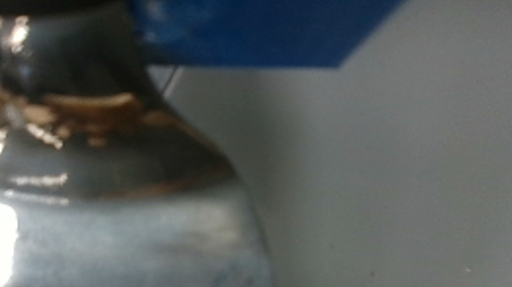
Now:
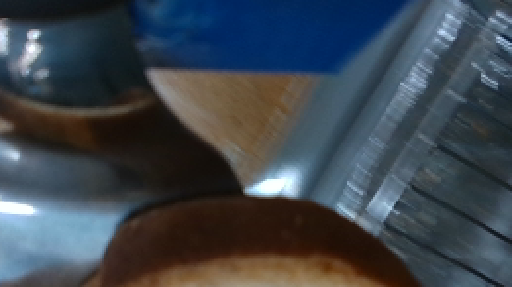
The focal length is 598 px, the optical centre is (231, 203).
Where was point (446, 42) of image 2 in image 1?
out of view
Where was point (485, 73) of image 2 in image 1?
out of view
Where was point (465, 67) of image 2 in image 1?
out of view
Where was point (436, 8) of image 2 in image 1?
out of view
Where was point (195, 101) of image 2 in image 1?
out of view
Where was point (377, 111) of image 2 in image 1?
out of view
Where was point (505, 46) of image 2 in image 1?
out of view
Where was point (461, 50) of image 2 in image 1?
out of view
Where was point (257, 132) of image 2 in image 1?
out of view
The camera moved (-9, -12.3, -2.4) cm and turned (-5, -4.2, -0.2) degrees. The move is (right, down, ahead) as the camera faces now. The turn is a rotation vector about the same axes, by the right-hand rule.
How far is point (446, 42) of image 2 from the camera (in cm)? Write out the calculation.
Same point in image 1: out of view, so can't triangulate
Depth ≈ 25.7 cm
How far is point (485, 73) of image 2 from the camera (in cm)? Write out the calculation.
Same point in image 1: out of view, so can't triangulate
Depth ≈ 28.1 cm
